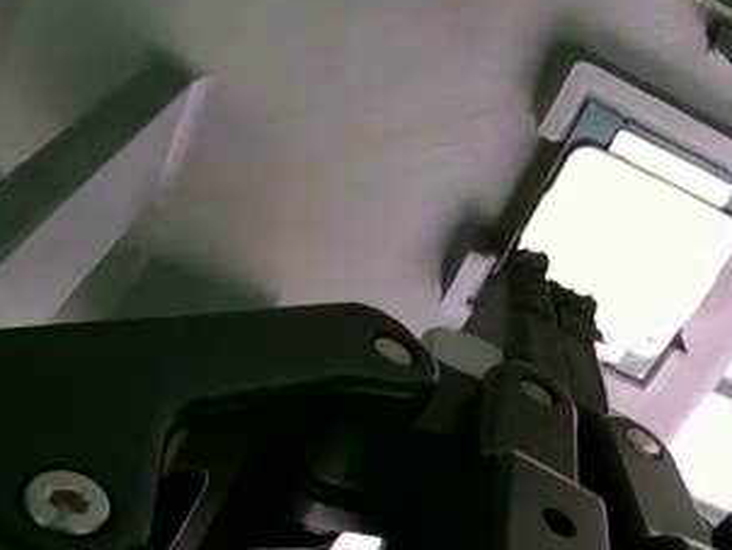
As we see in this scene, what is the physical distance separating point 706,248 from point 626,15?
5.2 centimetres

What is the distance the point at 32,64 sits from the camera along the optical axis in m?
0.22

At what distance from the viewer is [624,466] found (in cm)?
11.4

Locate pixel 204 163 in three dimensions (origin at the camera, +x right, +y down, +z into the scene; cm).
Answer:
(-3.6, -2.5, 22.9)

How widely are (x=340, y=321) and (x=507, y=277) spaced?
0.06 metres

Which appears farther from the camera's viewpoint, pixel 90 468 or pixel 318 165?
pixel 318 165

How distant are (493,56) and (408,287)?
58 mm

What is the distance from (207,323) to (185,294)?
140 millimetres

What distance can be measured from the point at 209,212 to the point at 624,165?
0.316 ft

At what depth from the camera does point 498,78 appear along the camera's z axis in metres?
0.21

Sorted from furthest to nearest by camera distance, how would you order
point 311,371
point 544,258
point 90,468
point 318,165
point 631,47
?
point 318,165
point 631,47
point 544,258
point 311,371
point 90,468

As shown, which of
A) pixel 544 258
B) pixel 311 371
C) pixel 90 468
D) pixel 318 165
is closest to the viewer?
pixel 90 468

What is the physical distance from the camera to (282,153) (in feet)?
0.74

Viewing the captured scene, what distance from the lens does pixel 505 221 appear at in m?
0.23

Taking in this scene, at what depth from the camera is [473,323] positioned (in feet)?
0.52

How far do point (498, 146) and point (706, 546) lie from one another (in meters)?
0.13

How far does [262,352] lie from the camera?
104mm

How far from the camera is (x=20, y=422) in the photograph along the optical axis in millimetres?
80

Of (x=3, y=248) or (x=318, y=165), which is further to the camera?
(x=318, y=165)

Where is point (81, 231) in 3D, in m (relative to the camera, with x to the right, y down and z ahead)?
(-0.048, -0.007, 0.172)

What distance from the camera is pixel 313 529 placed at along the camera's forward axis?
10.7 centimetres

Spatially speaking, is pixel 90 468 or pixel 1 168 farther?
pixel 1 168

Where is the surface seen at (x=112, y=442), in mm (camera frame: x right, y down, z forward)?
(-21, 14, 82)
